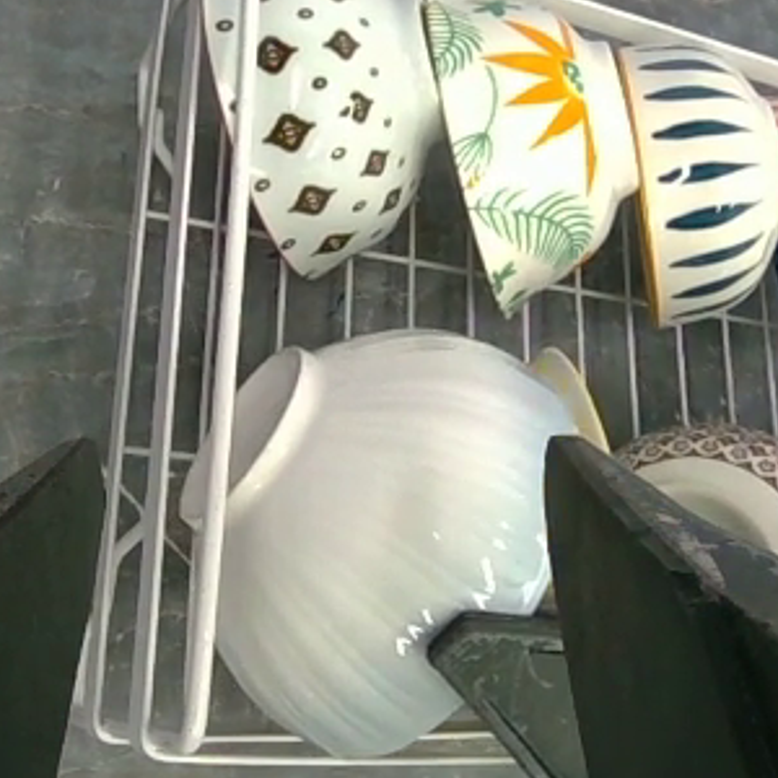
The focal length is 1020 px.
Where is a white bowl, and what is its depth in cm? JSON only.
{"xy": [385, 460], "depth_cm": 23.6}
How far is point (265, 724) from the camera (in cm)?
36.4
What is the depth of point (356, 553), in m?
0.229
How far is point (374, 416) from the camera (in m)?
0.244
